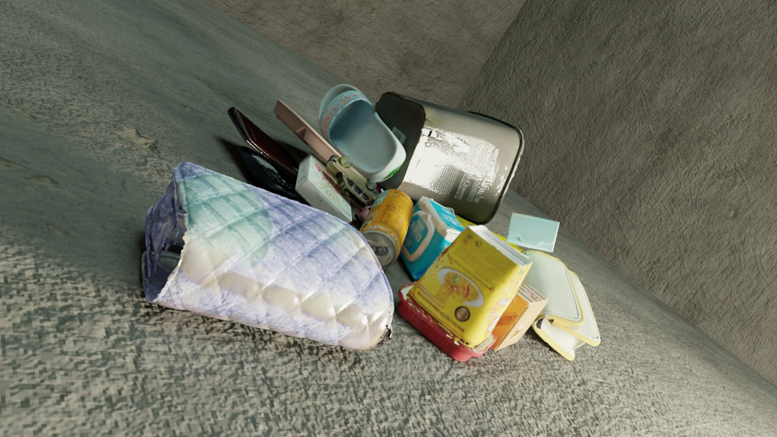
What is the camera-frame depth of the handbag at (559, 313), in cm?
86.2
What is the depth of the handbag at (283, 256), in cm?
45.7
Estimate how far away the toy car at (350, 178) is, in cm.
80.5
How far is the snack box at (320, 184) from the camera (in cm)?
80.0
